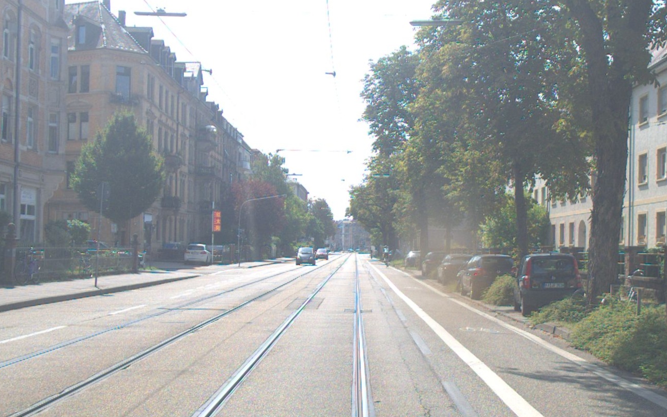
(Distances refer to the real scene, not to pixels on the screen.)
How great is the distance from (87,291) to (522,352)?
17.3 metres

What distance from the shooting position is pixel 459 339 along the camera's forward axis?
14802 mm

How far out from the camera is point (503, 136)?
24844 millimetres

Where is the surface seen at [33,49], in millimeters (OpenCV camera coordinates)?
(-15710, -7958, 44518)

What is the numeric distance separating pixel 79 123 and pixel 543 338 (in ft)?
183

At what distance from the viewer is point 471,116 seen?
28727 mm

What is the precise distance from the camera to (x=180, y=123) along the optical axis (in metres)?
79.6

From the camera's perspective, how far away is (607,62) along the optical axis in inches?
647

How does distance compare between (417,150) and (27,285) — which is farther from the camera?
(417,150)

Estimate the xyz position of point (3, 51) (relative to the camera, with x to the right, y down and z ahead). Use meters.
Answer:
(-15.72, -7.12, 40.42)

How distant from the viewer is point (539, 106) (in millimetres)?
24130

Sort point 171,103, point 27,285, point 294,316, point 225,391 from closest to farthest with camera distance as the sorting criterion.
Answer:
point 225,391, point 294,316, point 27,285, point 171,103

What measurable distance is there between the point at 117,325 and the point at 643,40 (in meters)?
11.3

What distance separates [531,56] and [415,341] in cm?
1363

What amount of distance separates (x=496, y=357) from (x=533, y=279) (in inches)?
353

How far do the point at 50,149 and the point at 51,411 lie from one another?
40.7 m

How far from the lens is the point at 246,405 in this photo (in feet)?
27.3

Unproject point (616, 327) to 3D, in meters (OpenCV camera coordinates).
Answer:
(4.62, 1.85, 13.46)

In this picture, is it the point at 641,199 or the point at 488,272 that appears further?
the point at 641,199

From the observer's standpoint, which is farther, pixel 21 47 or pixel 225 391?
pixel 21 47

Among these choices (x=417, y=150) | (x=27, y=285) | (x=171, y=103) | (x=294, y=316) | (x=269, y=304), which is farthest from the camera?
(x=171, y=103)

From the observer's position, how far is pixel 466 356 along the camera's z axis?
12.2 metres

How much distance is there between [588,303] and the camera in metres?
16.5
